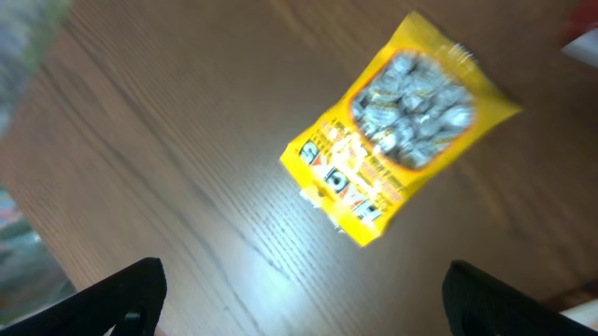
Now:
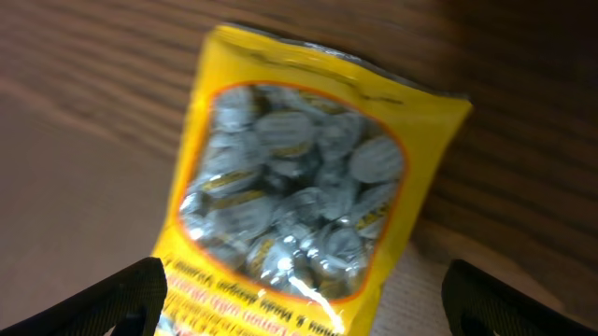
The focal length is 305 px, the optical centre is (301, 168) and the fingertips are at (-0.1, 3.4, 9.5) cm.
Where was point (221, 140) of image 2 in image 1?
[393, 73]
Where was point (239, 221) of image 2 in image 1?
[380, 114]
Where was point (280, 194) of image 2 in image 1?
[405, 111]
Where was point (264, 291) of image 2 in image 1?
[375, 153]
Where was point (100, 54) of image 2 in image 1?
out of view
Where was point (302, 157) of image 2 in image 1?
[426, 98]
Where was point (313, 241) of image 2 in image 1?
[410, 140]
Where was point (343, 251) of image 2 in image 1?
[424, 150]
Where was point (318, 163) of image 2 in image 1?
[432, 104]
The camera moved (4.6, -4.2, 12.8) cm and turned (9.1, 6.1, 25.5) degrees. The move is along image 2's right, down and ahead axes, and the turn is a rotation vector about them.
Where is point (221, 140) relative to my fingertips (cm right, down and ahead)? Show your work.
In image 1: (393, 73)
Lens distortion: small
With the camera's turn undone = (393, 73) rotated by (-9.1, -6.1, -25.5) degrees = (320, 103)
Disparity in x = 320 - 221 = 99 px
Pixels from centre = 320 - 301 = 19 px
Depth = (focal length * move right - pixels from centre * move ahead) / disparity = (305 * 4.6 - 19 * 12.8) / 99 = (1403 - 243.2) / 99 = 1159.8 / 99 = 11.7 cm
Right of the camera = (x - centre x) * depth / focal length = (221 - 301) * 11.7 / 305 = -3.1 cm
Down from the camera = (y - centre y) * depth / focal length = (140 - 168) * 11.7 / 305 = -1.1 cm
Offset = (right, down, depth) - fingertips = (-3.1, -1.1, 11.7) - (-0.1, 3.4, 9.5) = (-3.0, -4.5, 2.2) cm
Between the fingers? no
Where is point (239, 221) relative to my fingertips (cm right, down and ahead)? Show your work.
In image 1: (380, 114)
Lens distortion: small
With the camera's turn undone = (380, 114) rotated by (-9.1, -6.1, -25.5) degrees = (327, 141)
Disparity in x = 327 - 239 = 88 px
Pixels from centre = 327 - 301 = 26 px
Depth = (focal length * move right - pixels from centre * move ahead) / disparity = (305 * 4.6 - 26 * 12.8) / 88 = (1403 - 332.8) / 88 = 1070.2 / 88 = 12.2 cm
Right of the camera = (x - centre x) * depth / focal length = (239 - 301) * 12.2 / 305 = -2.5 cm
Down from the camera = (y - centre y) * depth / focal length = (221 - 168) * 12.2 / 305 = 2.1 cm
Offset = (right, down, depth) - fingertips = (-2.5, 2.1, 12.2) - (-0.1, 3.4, 9.5) = (-2.4, -1.3, 2.7) cm
Between the fingers? no
